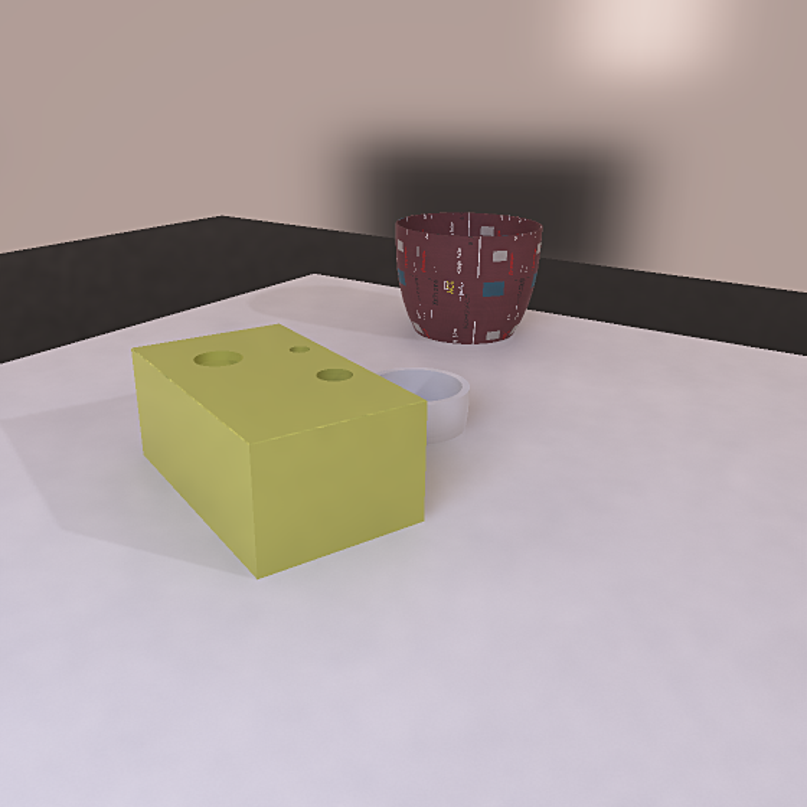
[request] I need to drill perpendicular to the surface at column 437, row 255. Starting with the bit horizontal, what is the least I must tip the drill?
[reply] 2°
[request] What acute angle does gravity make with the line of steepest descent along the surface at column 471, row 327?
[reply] 21°
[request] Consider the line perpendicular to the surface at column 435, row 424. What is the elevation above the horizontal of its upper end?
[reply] 3°
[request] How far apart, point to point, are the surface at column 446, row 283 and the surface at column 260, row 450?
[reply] 33.3 centimeters
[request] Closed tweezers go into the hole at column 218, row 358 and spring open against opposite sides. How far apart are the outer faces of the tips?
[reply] 2.5 centimeters
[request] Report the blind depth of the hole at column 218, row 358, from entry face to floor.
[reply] 0.5 centimeters
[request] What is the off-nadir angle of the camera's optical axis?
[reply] 68°
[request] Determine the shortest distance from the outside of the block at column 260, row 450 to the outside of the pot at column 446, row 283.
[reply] 18.3 centimeters
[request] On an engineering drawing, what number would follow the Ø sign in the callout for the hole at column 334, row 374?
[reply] 1.8 centimeters
